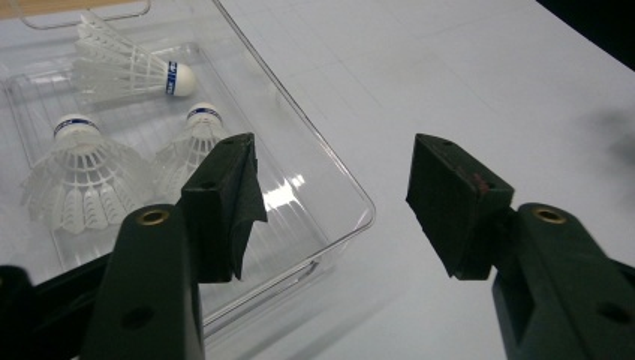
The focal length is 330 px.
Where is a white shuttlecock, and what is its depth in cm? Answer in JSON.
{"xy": [87, 185], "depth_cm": 21.2}
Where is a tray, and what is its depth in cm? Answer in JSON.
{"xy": [321, 210], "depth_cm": 24.8}
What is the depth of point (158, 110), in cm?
26.6
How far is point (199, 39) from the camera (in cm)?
32.0
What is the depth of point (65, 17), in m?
0.30
